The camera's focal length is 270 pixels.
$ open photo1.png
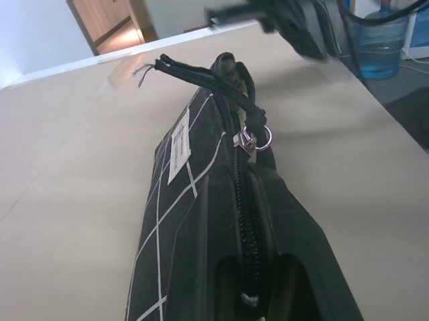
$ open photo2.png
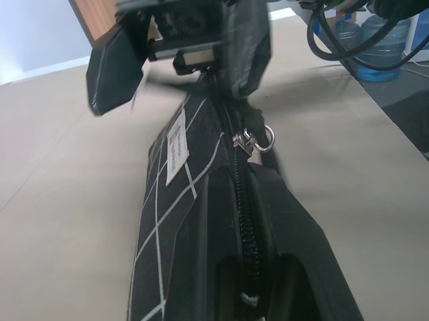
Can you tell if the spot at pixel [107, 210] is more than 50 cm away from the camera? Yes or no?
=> no
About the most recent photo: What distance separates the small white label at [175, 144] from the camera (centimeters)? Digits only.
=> 16.3
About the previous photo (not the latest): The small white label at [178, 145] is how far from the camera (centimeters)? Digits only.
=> 17.7
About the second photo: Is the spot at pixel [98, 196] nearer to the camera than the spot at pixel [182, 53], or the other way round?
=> spot at pixel [182, 53]
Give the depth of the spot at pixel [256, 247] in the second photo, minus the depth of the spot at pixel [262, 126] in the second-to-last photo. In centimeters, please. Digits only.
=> -4.8
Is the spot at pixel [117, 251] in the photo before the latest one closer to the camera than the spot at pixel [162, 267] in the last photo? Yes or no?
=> no
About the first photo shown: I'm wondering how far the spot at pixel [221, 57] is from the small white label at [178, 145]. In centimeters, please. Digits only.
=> 6.3
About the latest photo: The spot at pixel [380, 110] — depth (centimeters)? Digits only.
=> 24.9
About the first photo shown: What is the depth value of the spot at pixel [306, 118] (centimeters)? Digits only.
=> 26.5
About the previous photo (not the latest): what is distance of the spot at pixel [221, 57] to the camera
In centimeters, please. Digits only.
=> 16.5
